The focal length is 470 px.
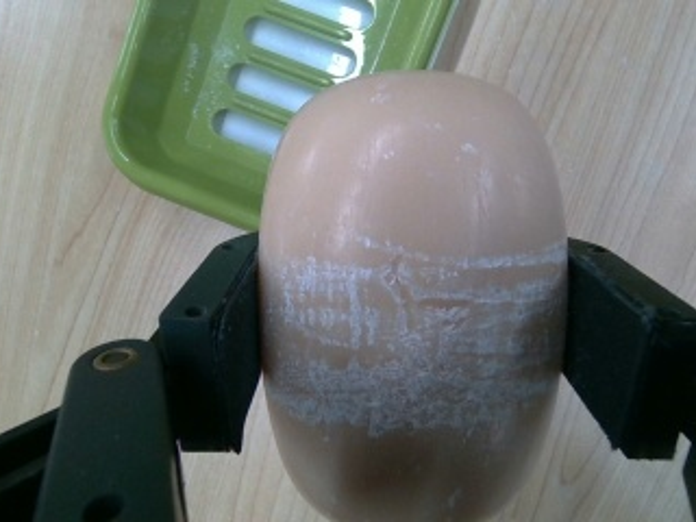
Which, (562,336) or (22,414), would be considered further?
(22,414)

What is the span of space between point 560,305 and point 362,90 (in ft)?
0.15

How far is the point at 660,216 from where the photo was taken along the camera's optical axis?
0.558ft

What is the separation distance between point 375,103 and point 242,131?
113mm

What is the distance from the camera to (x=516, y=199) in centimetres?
6.8

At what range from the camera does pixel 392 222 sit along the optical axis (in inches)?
2.56

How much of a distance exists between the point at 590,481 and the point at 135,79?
22.2 cm

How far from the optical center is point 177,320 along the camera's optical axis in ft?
0.21

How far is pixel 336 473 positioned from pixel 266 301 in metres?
0.03

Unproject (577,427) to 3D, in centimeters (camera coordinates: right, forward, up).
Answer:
(9.0, 18.1, -6.5)

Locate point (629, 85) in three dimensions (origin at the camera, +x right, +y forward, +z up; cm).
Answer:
(10.2, 16.7, 6.3)

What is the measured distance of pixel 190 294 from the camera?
7.1 centimetres

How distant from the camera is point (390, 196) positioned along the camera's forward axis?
6.5 cm

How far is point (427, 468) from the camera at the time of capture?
0.236 feet

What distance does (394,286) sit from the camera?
2.58 inches

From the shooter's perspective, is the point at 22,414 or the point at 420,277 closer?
the point at 420,277

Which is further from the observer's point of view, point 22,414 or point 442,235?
point 22,414

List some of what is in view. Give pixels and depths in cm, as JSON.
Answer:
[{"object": "pink soap bar", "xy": [409, 286], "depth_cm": 6.5}]
